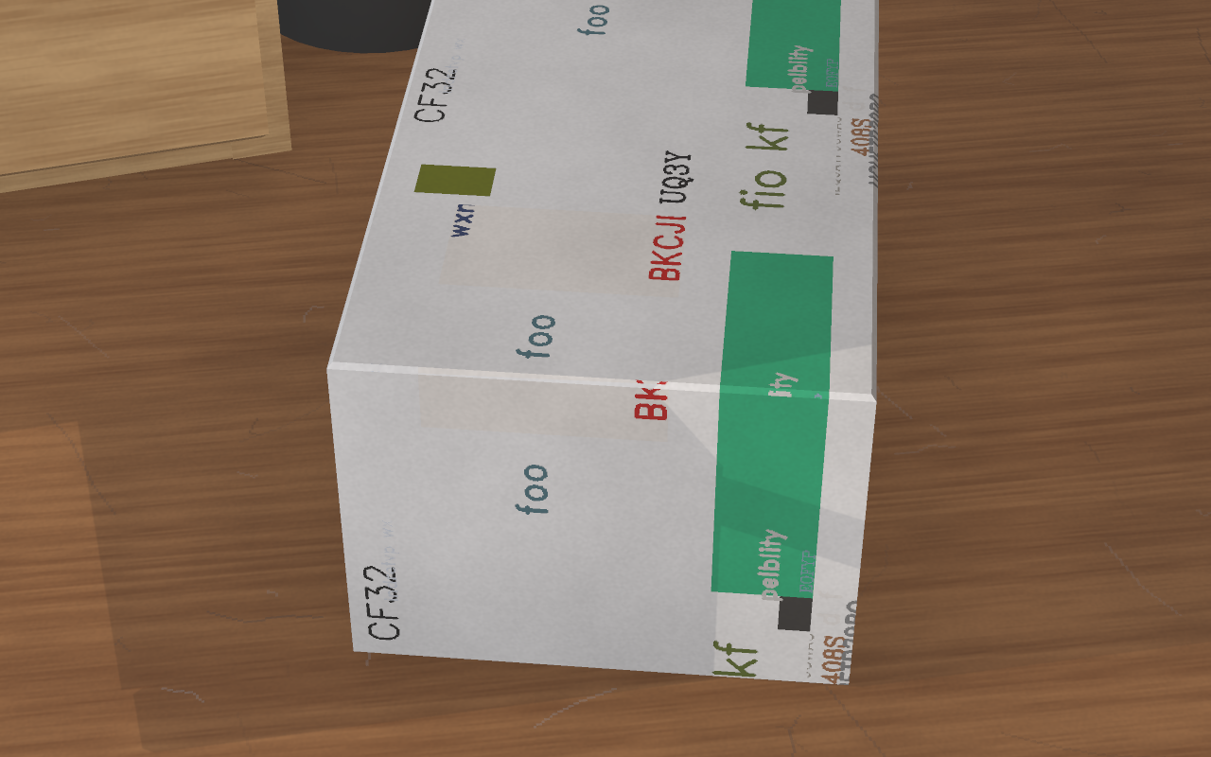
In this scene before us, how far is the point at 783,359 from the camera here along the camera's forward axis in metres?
0.35

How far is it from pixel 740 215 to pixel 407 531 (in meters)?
0.07

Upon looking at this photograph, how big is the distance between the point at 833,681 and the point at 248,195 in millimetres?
178

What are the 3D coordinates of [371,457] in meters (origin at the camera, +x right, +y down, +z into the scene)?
(-0.036, 0.012, 0.365)

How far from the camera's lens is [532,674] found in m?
0.39

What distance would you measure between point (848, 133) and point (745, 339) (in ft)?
0.19

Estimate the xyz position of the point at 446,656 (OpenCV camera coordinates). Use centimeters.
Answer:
(-2.6, 4.6, 39.2)

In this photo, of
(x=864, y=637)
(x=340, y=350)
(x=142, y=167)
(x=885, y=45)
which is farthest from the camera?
(x=885, y=45)

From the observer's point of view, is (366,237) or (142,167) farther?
(142,167)

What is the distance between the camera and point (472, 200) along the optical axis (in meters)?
0.39

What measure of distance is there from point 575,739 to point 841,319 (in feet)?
0.26

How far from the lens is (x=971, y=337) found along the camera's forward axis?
0.46 m

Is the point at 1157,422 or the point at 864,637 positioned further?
the point at 1157,422

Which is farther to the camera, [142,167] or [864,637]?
[142,167]

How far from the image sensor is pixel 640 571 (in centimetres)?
37.6

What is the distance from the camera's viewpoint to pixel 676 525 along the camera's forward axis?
0.37 meters

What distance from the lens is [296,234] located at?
484 mm

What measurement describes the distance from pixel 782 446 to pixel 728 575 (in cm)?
2.9

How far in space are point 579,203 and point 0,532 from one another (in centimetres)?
12.0

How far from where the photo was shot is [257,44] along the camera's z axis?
328 mm

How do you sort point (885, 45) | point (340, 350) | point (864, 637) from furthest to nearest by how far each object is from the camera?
point (885, 45) → point (864, 637) → point (340, 350)

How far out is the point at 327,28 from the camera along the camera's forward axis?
1.754 feet

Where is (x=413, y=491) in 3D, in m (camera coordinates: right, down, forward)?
(-0.030, 0.018, 0.369)
